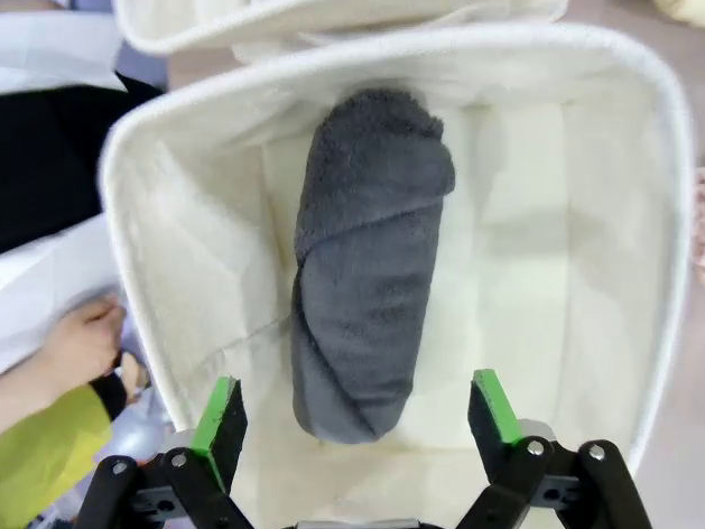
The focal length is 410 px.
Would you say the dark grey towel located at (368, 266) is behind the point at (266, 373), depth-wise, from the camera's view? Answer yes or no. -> no
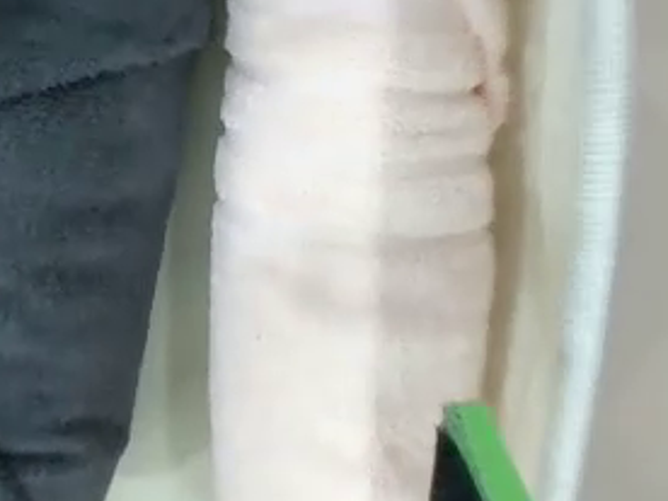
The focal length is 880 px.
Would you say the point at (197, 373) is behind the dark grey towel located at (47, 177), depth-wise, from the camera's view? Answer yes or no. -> yes
